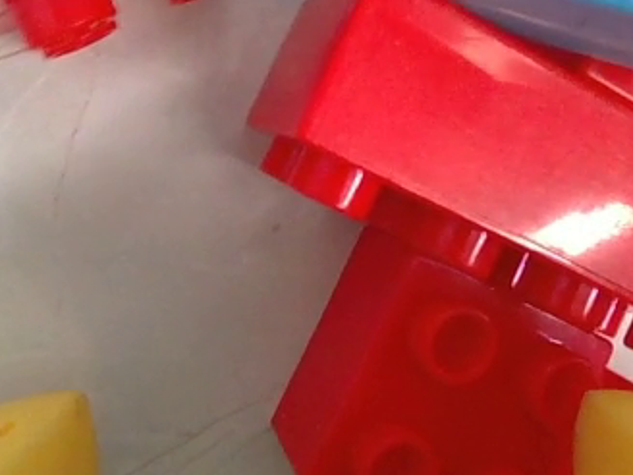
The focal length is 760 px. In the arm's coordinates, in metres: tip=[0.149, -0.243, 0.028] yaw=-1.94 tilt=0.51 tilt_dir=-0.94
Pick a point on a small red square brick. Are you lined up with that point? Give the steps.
Small red square brick: pixel (446, 423)
Spot straight below the gripper: (335, 432)
Error right in the picture ~ 0.012 m
Error up in the picture ~ 0.002 m
Picture right, in the arm's axes = (cos(yaw), sin(yaw)) = (cos(-1.94), sin(-1.94)) = (-0.361, -0.933)
Picture up, in the arm's axes = (-sin(yaw), cos(yaw)) = (0.933, -0.361)
Move = error right * picture right + error up * picture up = 0.012 * (-0.361, -0.933) + 0.002 * (0.933, -0.361) = (-0.002, -0.012) m
New position = tip + move = (0.149, -0.243) + (-0.002, -0.012) = (0.147, -0.255) m
Length of the move = sqrt((-0.002)**2 + (-0.012)**2) = 0.012 m
Lined up (within 0.02 m)? 0.012 < 0.02, so yes
